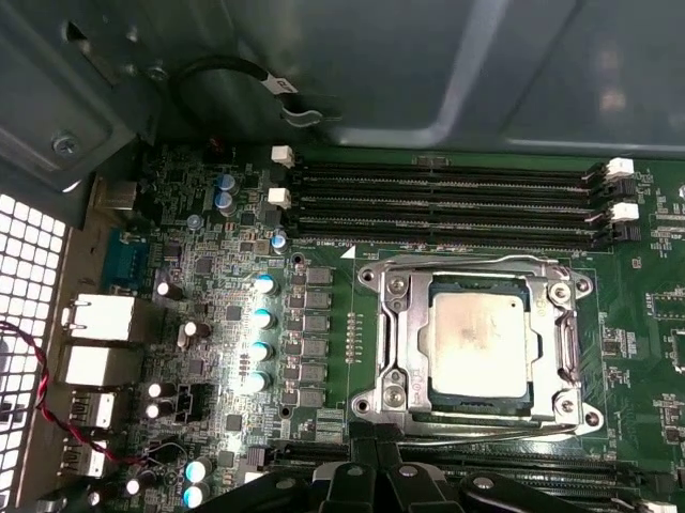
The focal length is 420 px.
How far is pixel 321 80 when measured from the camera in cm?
16.5

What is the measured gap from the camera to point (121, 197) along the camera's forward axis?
0.576 ft

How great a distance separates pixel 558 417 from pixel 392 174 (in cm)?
12.4

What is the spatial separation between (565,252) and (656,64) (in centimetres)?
7.9

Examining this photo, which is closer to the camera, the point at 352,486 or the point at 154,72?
the point at 352,486

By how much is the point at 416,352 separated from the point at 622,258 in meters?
0.103

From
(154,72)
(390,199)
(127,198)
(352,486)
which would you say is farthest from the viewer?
(390,199)

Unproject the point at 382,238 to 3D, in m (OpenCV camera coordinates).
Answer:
(0.018, -0.011, 0.192)

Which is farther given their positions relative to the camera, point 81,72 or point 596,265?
point 596,265

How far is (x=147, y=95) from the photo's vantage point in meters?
0.159

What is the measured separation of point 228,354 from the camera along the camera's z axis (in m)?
0.184

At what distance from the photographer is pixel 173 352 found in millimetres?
185

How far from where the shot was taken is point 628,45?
0.135 metres

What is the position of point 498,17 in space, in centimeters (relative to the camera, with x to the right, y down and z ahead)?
(4.7, -7.5, 12.7)

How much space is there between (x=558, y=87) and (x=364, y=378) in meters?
0.137

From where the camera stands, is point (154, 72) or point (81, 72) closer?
point (81, 72)

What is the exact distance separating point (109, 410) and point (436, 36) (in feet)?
0.604

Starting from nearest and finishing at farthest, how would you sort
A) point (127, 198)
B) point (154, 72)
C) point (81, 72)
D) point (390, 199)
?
1. point (81, 72)
2. point (154, 72)
3. point (127, 198)
4. point (390, 199)

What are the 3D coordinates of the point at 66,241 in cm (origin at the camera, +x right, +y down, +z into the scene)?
(-10.6, -0.8, 16.1)

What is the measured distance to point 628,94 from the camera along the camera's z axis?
158 millimetres

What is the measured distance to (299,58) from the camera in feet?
0.503

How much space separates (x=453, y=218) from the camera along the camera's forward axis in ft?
0.632

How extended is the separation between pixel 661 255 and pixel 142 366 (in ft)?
0.773
